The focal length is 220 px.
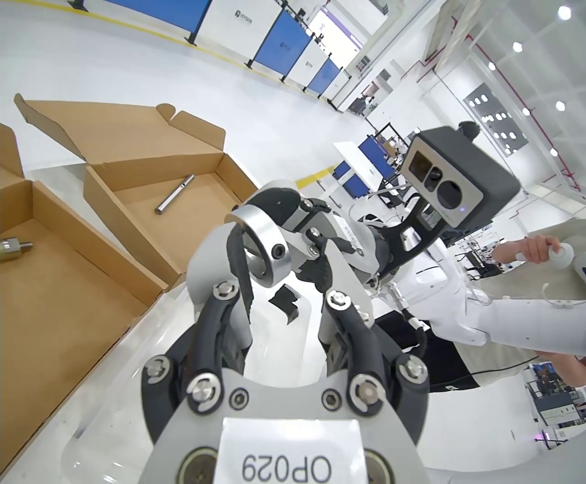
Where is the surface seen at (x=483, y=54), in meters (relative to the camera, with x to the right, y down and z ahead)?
(4.463, -4.306, 4.332)

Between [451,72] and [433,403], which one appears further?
[451,72]

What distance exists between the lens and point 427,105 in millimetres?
5213

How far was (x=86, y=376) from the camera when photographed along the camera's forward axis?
0.751ft

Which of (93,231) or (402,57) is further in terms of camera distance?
(402,57)

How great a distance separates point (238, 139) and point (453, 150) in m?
2.398

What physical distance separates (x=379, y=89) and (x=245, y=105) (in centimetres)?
475.4

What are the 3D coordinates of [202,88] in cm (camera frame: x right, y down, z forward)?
(-90.1, -173.2, 231.9)

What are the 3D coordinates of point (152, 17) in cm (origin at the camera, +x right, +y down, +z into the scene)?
(-152.8, -264.7, 227.5)

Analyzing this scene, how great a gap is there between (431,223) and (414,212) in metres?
0.017

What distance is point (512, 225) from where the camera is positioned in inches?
186.13

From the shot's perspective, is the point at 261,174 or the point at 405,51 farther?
the point at 405,51

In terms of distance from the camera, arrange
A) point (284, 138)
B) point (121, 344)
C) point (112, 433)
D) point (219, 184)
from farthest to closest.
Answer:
point (284, 138) → point (219, 184) → point (121, 344) → point (112, 433)

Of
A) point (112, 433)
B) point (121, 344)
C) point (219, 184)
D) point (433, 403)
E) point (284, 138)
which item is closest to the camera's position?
point (112, 433)

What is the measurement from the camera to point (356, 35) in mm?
4806

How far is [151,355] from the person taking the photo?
281mm

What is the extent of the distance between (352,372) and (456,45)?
7278mm

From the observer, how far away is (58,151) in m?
0.355

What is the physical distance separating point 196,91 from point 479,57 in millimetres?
6335

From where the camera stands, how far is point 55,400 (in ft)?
0.660

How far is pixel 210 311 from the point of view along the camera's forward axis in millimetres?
78

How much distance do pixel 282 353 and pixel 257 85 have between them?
13.927 ft

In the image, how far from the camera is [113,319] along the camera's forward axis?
277 mm
